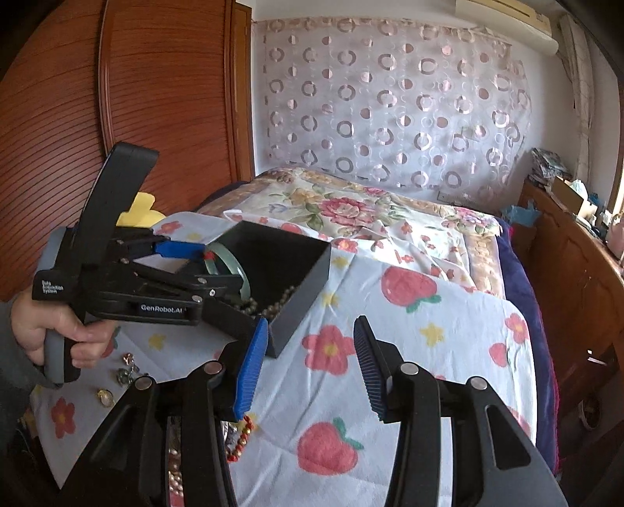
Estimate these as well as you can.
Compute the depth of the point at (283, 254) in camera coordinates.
~29.2cm
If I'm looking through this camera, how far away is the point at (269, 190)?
~113.7cm
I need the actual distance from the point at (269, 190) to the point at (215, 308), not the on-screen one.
~101.9cm
